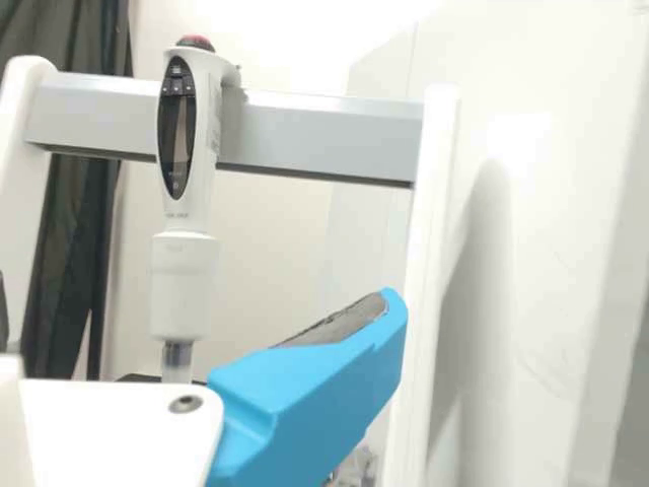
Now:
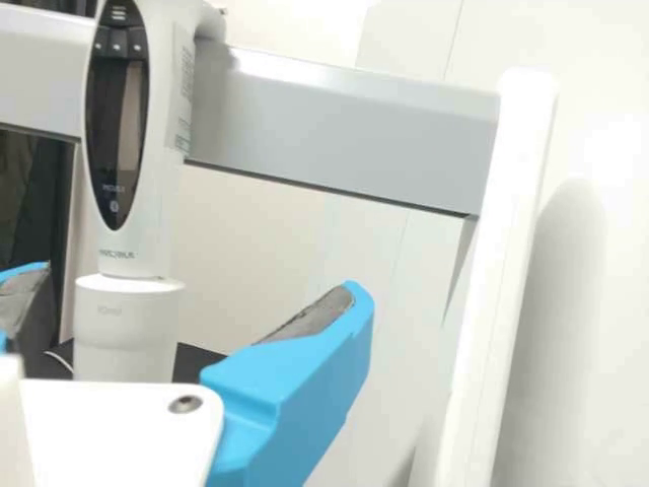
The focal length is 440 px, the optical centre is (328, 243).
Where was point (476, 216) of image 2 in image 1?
[414, 182]
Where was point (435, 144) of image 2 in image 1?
[383, 138]
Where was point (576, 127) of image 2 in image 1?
[489, 123]
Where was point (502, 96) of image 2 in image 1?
[425, 103]
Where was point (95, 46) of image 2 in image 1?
[163, 90]
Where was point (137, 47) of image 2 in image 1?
[188, 87]
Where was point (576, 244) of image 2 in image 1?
[497, 203]
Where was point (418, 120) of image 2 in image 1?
[370, 123]
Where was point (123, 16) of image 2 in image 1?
[179, 71]
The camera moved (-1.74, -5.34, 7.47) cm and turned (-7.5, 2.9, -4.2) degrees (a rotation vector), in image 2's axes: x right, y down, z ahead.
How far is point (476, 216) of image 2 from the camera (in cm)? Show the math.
In image 1: (414, 182)
Lens distortion: small
Without the rotation = (414, 182) rotated by (7.5, -2.9, 4.2) degrees = (399, 129)
Shift in y = 129 - 216 = -87 px
Pixels from centre = 129 - 243 = -114 px
Depth = (focal length * move down - pixels from centre * move ahead) / shift = (440 * (-5.34) - (-114) * 7.47) / (-87) = (-2349.6 - (-851.58)) / (-87) = -1498.02 / (-87) = 17.2 cm
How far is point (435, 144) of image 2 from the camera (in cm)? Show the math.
In image 1: (383, 138)
Lens distortion: small
Without the rotation = (383, 138) rotated by (7.5, -2.9, 4.2) degrees = (372, 79)
Shift in y = 79 - 144 = -65 px
Pixels from centre = 79 - 243 = -164 px
Depth = (focal length * move down - pixels from centre * move ahead) / shift = (440 * (-5.34) - (-164) * 7.47) / (-65) = (-2349.6 - (-1225.08)) / (-65) = -1124.52 / (-65) = 17.3 cm
